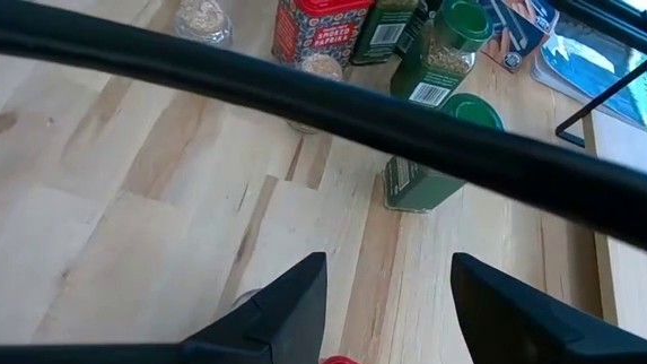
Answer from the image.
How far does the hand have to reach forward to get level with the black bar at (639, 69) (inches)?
roughly 10.4 in

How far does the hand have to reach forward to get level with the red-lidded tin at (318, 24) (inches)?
roughly 8.4 in

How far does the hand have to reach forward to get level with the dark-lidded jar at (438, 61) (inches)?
roughly 8.0 in

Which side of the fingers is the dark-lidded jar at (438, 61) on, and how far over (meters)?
right: 0.051 m

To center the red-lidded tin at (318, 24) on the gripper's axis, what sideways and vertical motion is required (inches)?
left: 1.6 in and up: 3.5 in

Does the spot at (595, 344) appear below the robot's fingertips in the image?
yep

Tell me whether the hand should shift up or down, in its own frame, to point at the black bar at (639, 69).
up

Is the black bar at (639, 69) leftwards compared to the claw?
nope

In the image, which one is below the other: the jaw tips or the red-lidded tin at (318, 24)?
the jaw tips

